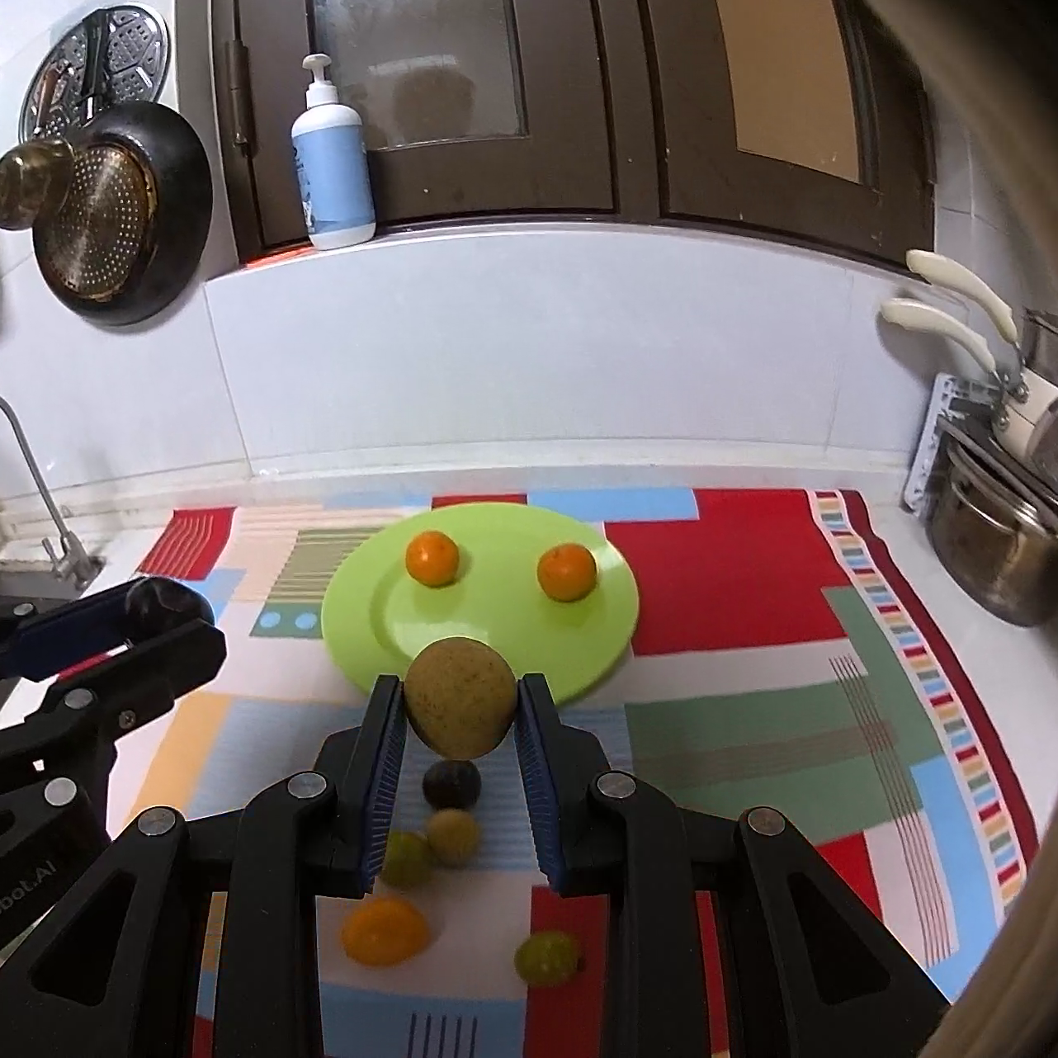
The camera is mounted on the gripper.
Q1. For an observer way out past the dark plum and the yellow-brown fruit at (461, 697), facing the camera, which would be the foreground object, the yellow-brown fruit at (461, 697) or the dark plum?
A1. The dark plum.

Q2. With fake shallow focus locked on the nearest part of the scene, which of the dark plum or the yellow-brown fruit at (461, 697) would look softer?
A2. The dark plum.

